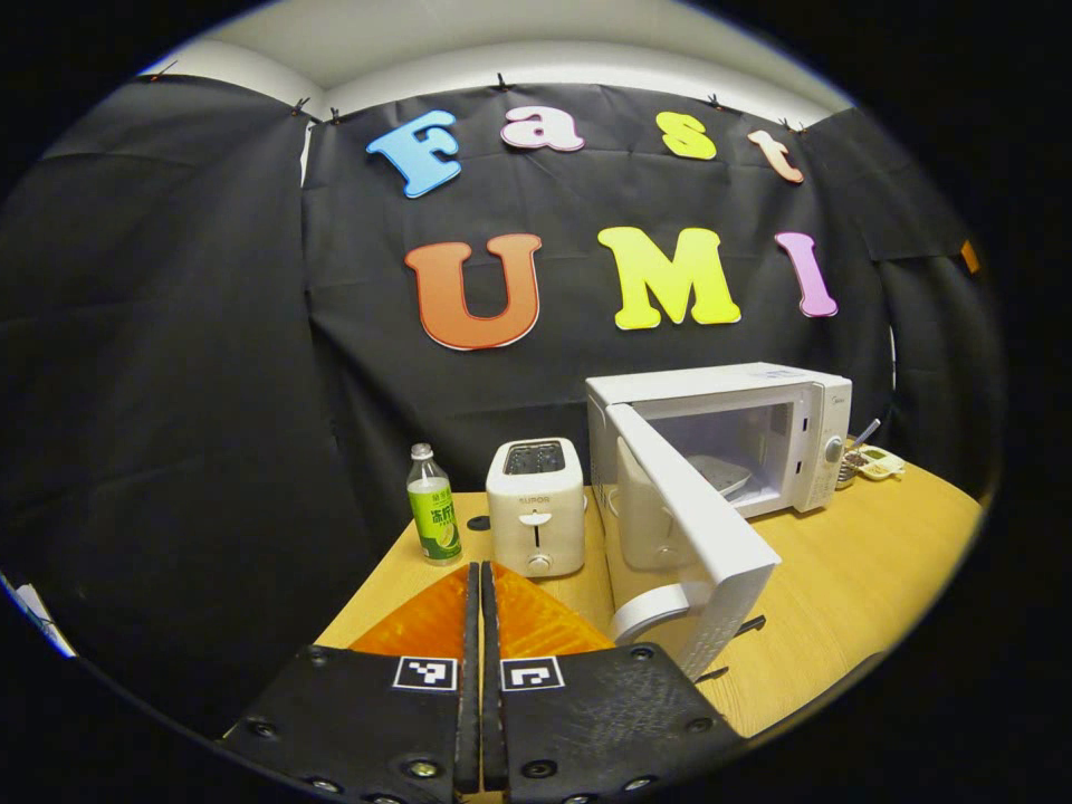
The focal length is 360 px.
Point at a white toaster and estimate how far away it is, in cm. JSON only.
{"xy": [537, 498], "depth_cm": 38.2}
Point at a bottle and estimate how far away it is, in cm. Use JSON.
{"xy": [428, 484], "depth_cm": 45.1}
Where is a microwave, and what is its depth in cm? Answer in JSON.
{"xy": [716, 439], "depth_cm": 54.0}
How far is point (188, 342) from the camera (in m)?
0.462
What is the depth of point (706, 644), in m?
0.096
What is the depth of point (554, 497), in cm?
37.9
